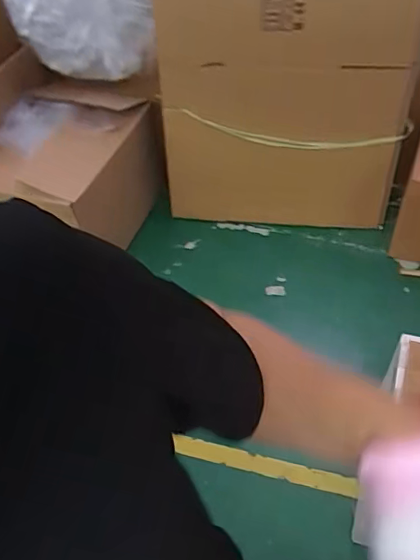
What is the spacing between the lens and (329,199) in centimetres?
154.9

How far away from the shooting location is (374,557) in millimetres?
218

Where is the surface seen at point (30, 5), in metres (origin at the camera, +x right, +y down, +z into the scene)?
(-0.440, -0.666, 1.338)

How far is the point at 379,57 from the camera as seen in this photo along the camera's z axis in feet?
4.280

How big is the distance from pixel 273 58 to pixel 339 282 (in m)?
0.641

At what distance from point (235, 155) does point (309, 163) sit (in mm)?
223

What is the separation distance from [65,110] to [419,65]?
970 millimetres

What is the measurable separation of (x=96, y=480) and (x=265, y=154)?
134.3 centimetres

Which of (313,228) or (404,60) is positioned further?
(313,228)

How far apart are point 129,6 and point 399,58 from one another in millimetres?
720

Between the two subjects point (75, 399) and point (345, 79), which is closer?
point (75, 399)

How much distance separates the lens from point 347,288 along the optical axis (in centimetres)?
146.8

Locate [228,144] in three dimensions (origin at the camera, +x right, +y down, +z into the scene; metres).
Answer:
(0.059, -0.386, 1.507)

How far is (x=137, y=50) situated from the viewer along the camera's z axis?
1403mm

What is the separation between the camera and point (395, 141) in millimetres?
1405

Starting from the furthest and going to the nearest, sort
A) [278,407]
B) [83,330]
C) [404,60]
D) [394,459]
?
1. [404,60]
2. [278,407]
3. [83,330]
4. [394,459]

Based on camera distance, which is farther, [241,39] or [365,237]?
[365,237]

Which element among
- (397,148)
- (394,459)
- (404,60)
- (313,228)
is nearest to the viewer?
(394,459)

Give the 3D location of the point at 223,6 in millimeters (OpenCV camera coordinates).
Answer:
(40, -687, 1364)

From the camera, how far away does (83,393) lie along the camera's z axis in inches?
10.80

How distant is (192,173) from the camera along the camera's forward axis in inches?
62.77

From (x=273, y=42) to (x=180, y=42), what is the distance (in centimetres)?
25.6

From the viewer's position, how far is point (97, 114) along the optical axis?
4.867 ft
